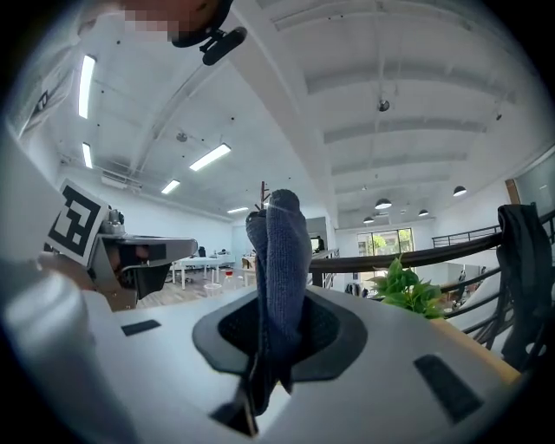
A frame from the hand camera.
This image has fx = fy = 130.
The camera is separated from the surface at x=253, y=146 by 302 cm.
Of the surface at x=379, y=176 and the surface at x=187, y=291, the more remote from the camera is the surface at x=379, y=176.
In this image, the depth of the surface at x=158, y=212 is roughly 408 cm.
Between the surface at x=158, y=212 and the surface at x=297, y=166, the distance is 549 cm.
